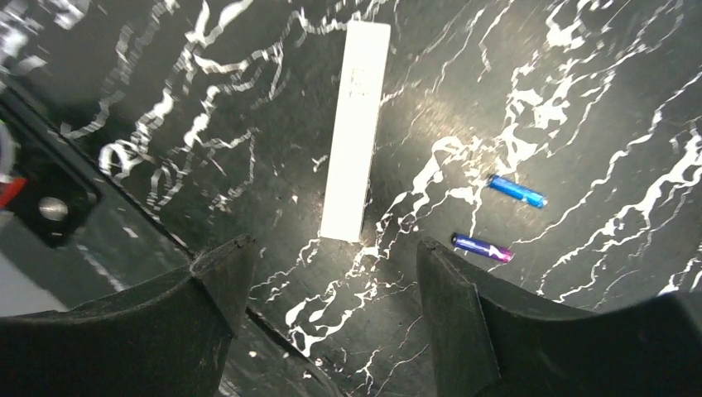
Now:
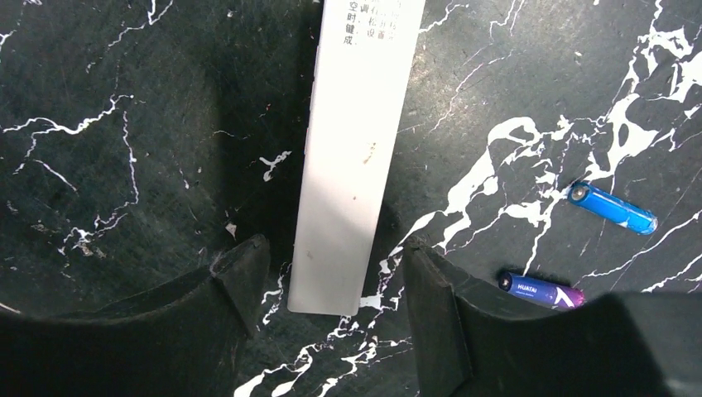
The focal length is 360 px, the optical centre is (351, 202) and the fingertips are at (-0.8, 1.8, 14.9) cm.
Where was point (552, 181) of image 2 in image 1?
[476, 175]
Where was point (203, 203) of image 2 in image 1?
[282, 183]
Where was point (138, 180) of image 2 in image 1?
[254, 170]
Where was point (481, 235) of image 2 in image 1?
[437, 208]
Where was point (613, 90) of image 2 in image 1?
[501, 122]
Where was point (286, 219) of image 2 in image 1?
[321, 193]
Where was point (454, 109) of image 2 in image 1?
[411, 133]
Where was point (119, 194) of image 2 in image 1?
[243, 177]
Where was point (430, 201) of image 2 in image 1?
[403, 185]
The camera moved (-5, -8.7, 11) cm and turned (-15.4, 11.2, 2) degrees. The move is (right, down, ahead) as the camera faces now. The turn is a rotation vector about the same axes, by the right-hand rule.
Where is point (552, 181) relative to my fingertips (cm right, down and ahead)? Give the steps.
Match in image 1: (476, 175)
Lens distortion: small
Corrected for the turn = (476, 175) rotated by (15.4, -11.2, -2) degrees = (403, 73)
Parallax in x = 403 - 552 = -149 px
Pixels from centre = 403 - 351 = 52 px
Depth = (focal length · move right - pixels from centre · move ahead) / parallax = (360 · (-5) - 52 · 11) / (-149) = (-1800 - 572) / (-149) = -2372 / (-149) = 15.9 cm
Right of the camera = (x - centre x) · depth / focal length = (552 - 351) · 15.9 / 360 = 8.9 cm
Down from the camera = (y - centre y) · depth / focal length = (181 - 202) · 15.9 / 360 = -0.9 cm
Offset = (right, down, depth) - fingertips = (8.9, -0.9, 15.9) - (-0.8, 1.8, 14.9) = (9.7, -2.7, 1.0) cm
Would the fingertips close on that exact spot? no
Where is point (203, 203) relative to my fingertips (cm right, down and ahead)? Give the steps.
Match in image 1: (282, 183)
Lens distortion: small
Corrected for the turn = (282, 183) rotated by (15.4, -11.2, -2) degrees = (196, 81)
Parallax in y = 81 - 203 = -122 px
Pixels from centre = 81 - 202 = -121 px
Depth = (focal length · move down - pixels from centre · move ahead) / parallax = (360 · (-8.7) - (-121) · 11) / (-122) = (-3132 - (-1331)) / (-122) = -1801 / (-122) = 14.8 cm
Right of the camera = (x - centre x) · depth / focal length = (203 - 351) · 14.8 / 360 = -6.1 cm
Down from the camera = (y - centre y) · depth / focal length = (203 - 202) · 14.8 / 360 = 0.0 cm
Offset = (right, down, depth) - fingertips = (-6.1, 0.0, 14.8) - (-0.8, 1.8, 14.9) = (-5.3, -1.8, -0.1) cm
Would the fingertips close on that exact spot? no
